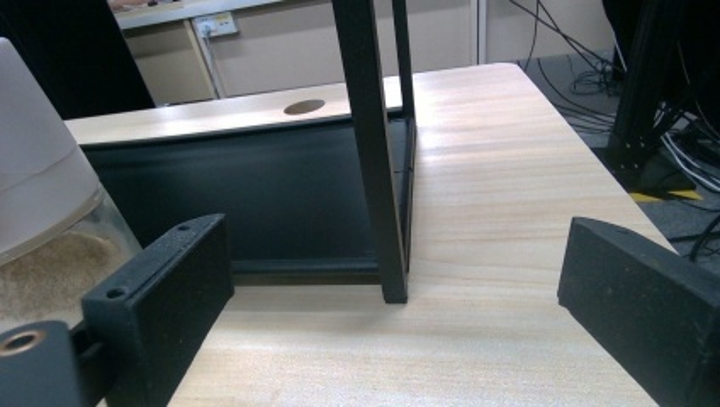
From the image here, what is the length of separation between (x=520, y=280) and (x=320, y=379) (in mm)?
66

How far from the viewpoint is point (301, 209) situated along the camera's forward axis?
15.2 cm

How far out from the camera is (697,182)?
2.373ft

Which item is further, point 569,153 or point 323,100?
point 323,100

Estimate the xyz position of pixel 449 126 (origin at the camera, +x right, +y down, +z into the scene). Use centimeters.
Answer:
(5.3, -4.6, 21.9)

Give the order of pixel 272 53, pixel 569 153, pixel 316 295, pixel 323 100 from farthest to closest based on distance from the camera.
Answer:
pixel 272 53
pixel 323 100
pixel 569 153
pixel 316 295

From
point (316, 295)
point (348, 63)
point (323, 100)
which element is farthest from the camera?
point (323, 100)

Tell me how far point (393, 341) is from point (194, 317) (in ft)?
0.208

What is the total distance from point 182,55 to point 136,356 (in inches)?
50.52

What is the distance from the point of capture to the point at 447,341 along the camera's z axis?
0.099 metres

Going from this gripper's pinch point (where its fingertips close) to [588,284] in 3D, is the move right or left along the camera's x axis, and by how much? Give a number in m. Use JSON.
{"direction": "right", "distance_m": 0.030}

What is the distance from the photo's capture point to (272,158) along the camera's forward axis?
0.201 meters

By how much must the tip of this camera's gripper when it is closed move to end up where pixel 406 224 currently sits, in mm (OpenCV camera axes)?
(8, 1, 18)

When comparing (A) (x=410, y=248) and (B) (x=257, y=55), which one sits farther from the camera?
(B) (x=257, y=55)

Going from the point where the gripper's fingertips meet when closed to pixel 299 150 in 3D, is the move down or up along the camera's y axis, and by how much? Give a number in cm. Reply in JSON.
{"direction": "up", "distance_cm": 3.6}

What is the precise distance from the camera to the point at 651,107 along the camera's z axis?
2.268 feet

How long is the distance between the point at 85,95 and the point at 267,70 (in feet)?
1.591

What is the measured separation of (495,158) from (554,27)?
1.059m

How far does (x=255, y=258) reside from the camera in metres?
0.130

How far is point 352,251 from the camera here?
0.405ft

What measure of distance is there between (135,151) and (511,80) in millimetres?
269

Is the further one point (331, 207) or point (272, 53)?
point (272, 53)

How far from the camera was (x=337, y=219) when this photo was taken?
0.141 meters

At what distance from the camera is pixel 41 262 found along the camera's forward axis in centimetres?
7.6

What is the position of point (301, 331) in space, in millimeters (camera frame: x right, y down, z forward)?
(-17, 38, 109)

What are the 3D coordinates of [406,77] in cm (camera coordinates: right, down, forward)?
(2.6, -7.0, 20.5)

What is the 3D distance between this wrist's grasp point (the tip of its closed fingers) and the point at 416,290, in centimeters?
2.3
